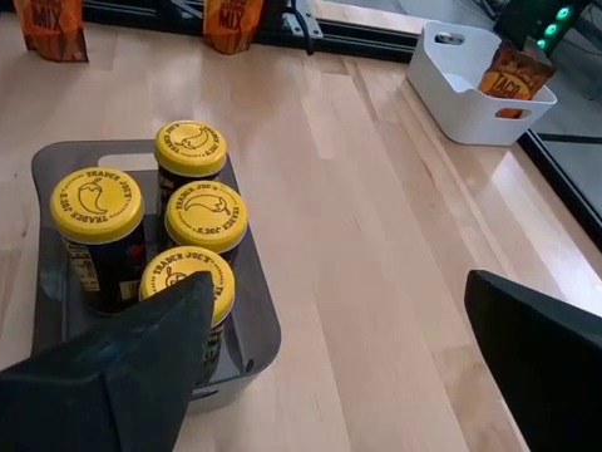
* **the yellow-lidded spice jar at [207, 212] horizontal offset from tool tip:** 3 inches left
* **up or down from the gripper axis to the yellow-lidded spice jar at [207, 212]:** down
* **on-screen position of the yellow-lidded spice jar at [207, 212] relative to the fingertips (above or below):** above
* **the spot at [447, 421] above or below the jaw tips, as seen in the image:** below
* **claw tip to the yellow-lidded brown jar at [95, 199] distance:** 7 inches
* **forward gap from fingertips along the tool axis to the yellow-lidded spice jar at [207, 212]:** 6 inches
